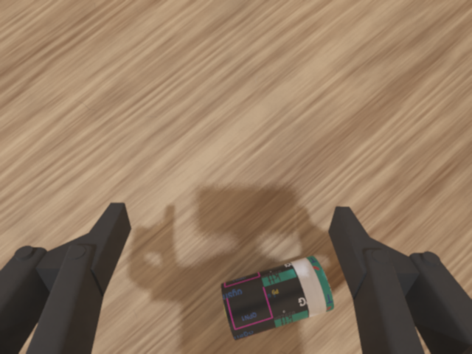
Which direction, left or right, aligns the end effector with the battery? Right.
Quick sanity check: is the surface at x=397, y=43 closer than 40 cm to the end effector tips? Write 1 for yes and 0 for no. 1
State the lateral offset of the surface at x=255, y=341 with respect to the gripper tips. 1.5 cm right.
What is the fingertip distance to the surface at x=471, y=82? 22.4 cm.
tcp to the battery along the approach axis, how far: 1.2 cm.
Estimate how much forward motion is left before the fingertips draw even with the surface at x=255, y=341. 1.1 cm.
